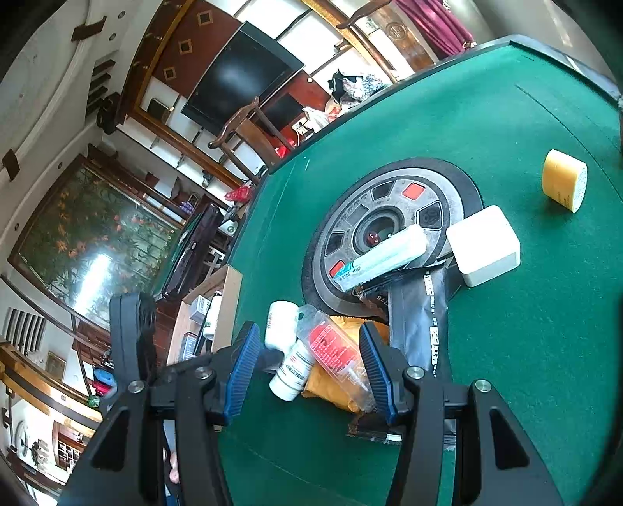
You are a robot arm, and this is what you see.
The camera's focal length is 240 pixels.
Does the width of the tube exceed 10mm? Answer yes or no. yes
How far off is the round disc from whoever took this picture? Answer in millimeters. Roughly is fine. Just the number. 252
I'm trying to figure out if the tube or the box is closer to the camera. Which? box
